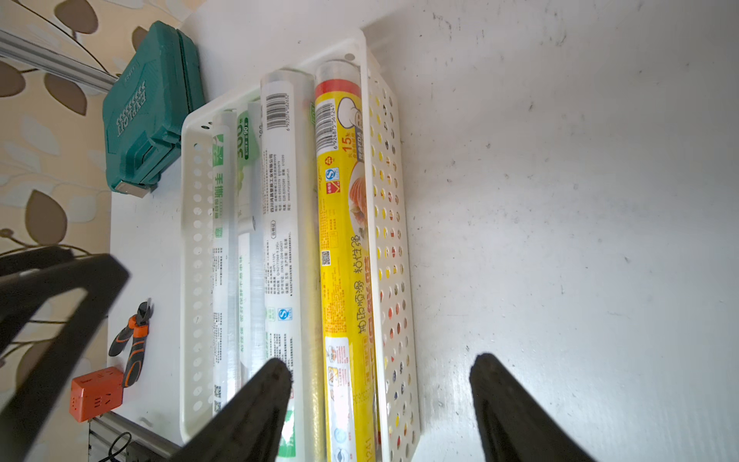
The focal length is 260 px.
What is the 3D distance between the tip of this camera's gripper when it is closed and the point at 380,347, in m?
0.083

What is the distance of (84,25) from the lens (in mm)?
477

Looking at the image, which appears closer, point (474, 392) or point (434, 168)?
point (474, 392)

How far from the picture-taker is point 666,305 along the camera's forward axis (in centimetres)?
16.8

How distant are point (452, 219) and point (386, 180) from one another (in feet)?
0.228

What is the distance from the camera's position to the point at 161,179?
0.488 metres

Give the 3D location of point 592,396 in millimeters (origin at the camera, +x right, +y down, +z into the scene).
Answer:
(157, 112, 184)

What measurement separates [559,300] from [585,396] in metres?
0.064

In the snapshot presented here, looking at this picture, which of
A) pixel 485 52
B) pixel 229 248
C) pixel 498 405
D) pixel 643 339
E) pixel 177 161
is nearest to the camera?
pixel 498 405

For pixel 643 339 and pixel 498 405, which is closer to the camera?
pixel 498 405

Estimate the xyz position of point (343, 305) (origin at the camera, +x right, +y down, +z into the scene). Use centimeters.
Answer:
(-2.1, 5.5, 19.6)

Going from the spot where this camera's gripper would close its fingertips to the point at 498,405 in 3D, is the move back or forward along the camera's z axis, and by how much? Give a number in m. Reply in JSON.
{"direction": "back", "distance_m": 0.018}

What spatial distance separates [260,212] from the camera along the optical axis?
241 mm

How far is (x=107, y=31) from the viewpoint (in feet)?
1.581

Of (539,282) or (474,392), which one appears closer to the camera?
(474,392)

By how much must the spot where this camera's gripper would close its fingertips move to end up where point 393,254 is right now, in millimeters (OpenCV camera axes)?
(18, -30, 118)

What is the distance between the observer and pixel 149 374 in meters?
0.468

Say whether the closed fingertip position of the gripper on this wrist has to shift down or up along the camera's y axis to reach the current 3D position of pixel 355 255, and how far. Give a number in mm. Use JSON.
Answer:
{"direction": "up", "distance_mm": 30}

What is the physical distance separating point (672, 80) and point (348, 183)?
0.752 ft

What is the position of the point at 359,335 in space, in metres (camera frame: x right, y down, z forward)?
(-0.010, 0.077, 0.197)

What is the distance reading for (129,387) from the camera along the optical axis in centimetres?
50.4

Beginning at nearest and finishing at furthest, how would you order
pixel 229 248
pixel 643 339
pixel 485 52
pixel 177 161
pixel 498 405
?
pixel 498 405, pixel 643 339, pixel 485 52, pixel 229 248, pixel 177 161

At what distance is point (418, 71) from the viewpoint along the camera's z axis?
0.253m

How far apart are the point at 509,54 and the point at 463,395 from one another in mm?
274

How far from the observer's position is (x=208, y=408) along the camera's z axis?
305mm

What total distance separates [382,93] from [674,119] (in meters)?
0.202

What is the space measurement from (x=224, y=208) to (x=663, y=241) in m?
0.361
